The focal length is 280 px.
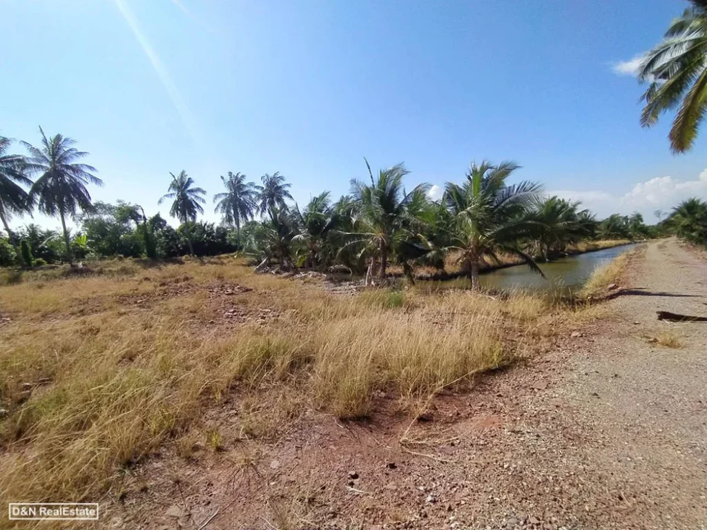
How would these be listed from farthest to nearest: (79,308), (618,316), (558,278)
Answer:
(558,278), (79,308), (618,316)

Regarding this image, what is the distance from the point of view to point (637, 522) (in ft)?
5.21

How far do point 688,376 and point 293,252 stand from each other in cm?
2114

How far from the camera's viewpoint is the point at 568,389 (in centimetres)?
321

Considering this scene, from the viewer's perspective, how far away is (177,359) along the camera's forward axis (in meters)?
3.70

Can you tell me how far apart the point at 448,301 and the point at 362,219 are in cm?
754

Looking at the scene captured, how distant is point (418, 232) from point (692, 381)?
12.8 m

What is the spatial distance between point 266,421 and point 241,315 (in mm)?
5166

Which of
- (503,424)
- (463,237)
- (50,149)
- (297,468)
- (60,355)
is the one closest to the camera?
(297,468)

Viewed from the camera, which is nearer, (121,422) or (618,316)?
(121,422)

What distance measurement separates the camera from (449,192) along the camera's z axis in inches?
469

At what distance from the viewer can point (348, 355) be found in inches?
146

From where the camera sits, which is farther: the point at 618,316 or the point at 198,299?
the point at 198,299

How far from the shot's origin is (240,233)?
112ft

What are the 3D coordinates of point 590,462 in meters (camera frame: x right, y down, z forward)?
(1.75, 1.46, 2.05)

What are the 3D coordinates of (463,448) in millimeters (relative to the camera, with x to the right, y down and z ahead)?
(907, 1515, 2285)

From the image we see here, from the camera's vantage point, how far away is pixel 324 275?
63.1ft

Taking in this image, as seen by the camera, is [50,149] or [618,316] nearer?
[618,316]

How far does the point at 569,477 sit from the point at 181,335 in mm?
5552

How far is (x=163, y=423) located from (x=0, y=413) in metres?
1.82

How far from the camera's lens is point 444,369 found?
11.4 ft

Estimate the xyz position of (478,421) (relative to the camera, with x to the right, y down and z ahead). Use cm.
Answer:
(121, 152, 268)

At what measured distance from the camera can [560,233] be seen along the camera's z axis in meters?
25.3
